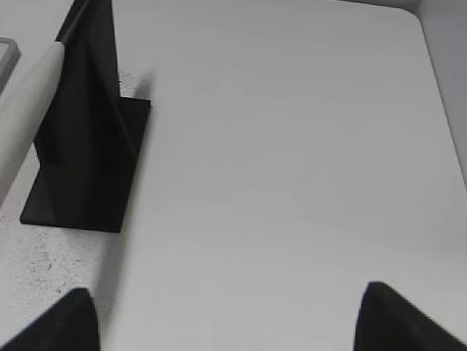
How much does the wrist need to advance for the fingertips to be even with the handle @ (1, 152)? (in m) about 0.140 meters
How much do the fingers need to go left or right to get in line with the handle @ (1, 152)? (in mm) left by 109 millimeters
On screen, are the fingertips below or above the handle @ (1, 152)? below
